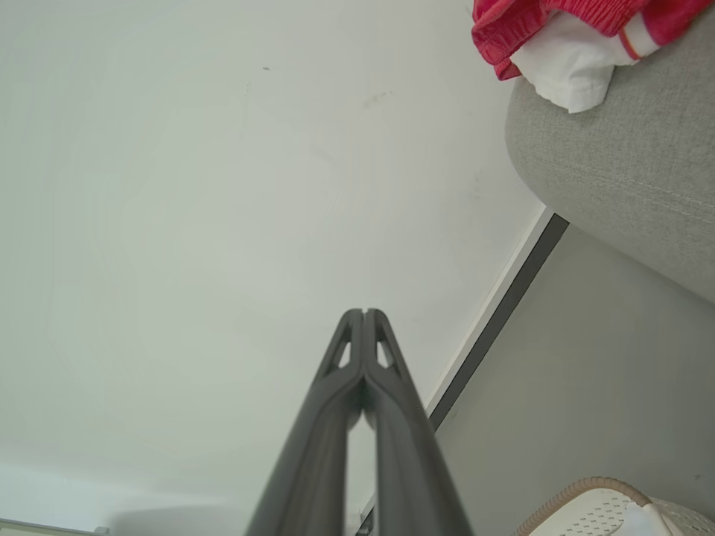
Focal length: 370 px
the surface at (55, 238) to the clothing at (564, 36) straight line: 765 mm
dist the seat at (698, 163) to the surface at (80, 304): 865 mm
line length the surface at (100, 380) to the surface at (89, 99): 550 mm
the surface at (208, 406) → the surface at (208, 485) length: 291 mm
